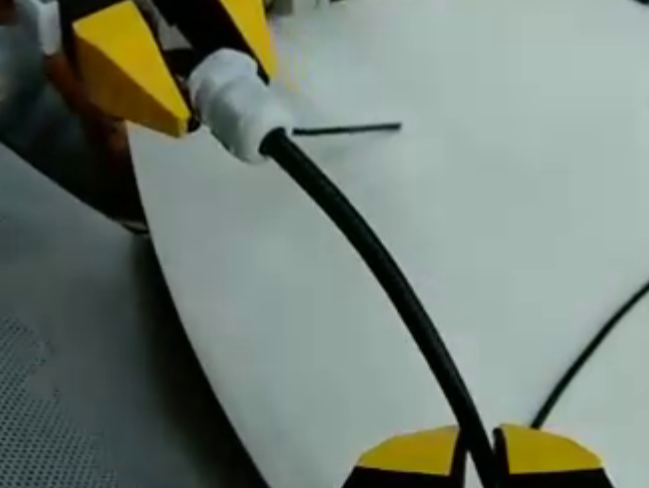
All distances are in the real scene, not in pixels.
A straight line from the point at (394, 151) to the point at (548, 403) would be 0.255 meters long.
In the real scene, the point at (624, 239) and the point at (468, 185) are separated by 0.146 meters, point to point.
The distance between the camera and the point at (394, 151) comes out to 0.381 meters.
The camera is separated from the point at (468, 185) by 0.346 meters.
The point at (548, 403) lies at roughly 0.228 meters from the camera.
